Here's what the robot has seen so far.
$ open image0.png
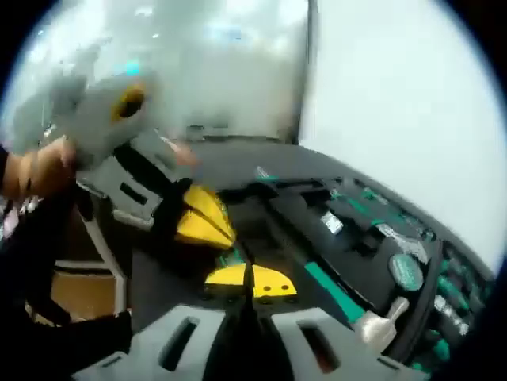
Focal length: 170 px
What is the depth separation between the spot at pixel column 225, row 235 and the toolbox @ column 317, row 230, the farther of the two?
approx. 1.2 inches
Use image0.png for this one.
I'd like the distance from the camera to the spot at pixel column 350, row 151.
approx. 23.3 inches
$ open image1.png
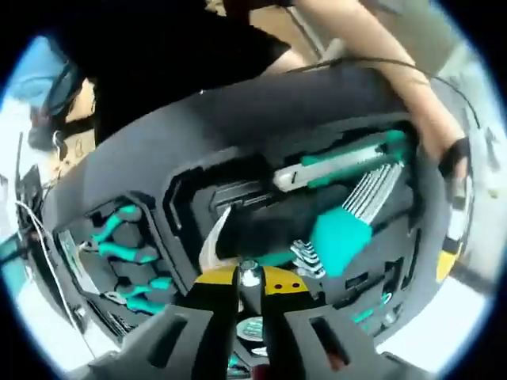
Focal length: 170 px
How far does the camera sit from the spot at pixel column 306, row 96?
approx. 5.9 inches
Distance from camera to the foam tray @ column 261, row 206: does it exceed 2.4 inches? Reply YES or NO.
YES
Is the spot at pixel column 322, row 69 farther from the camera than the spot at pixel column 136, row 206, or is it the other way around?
the spot at pixel column 322, row 69
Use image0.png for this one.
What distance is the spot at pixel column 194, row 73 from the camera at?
approx. 21.5 inches
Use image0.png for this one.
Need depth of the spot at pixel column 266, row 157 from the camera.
approx. 21.2 inches
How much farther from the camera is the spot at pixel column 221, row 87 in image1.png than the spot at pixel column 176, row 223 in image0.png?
1.6 inches
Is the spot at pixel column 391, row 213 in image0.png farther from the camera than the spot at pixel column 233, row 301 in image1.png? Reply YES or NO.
YES
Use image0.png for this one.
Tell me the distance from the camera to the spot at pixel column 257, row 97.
approx. 27.7 inches
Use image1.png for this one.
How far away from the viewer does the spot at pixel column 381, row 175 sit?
approx. 4.4 inches
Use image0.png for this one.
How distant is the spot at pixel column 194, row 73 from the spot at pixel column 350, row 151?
approx. 28.3 inches
